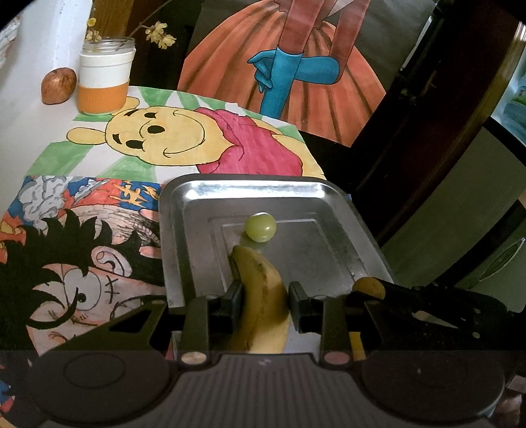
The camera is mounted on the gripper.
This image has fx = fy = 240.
With fake shallow focus locked on the nearest part of the scene, which of the banana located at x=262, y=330 or the green grape located at x=260, y=226 would look crisper?
the banana

Assuming they are the same real size, which would fill less of this camera's frame, the banana or the orange-and-white jar?
the orange-and-white jar

Were the wrist camera rolled upside down about its lens axis, would the orange-and-white jar show up to the right or left of the banana?
right

Would the orange-and-white jar sit on the right once the photo is rotated through 180 degrees?
yes

Pushing a blind up over this picture from the bottom, which disappears first: the orange-and-white jar or the green grape located at x=260, y=226?
the green grape

